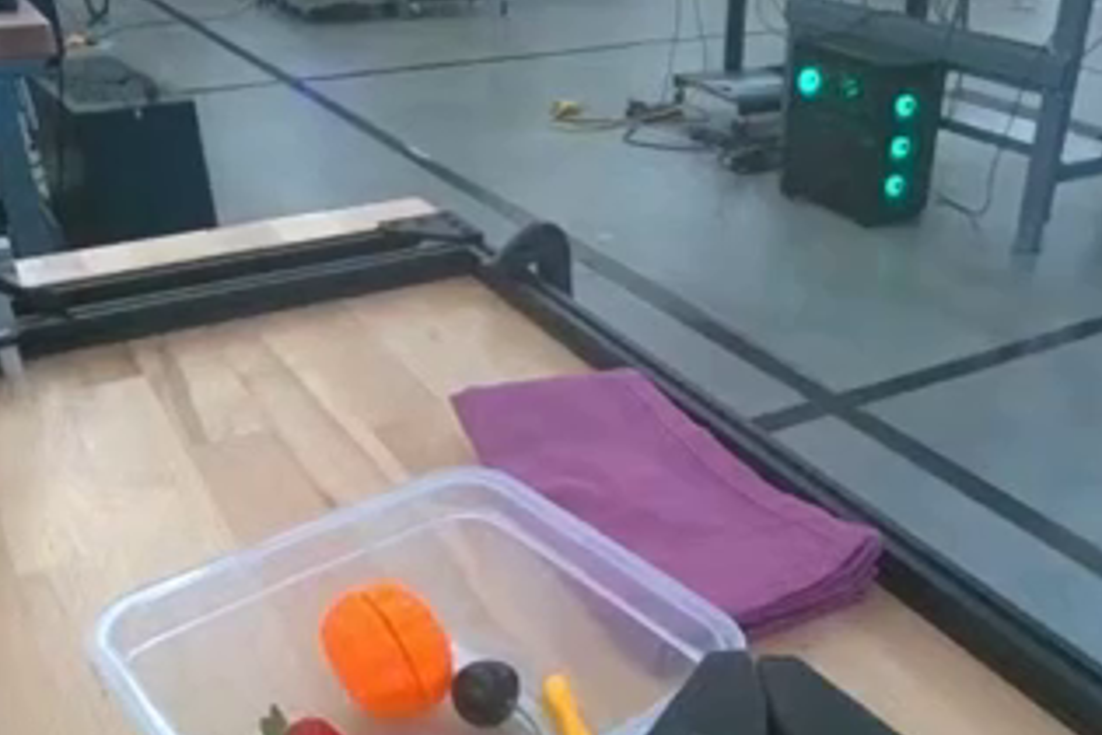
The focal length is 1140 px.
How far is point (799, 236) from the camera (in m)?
3.436
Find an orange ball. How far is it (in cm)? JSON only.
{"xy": [386, 645], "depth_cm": 41.1}
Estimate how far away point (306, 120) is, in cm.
436.7
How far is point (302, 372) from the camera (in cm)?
69.0
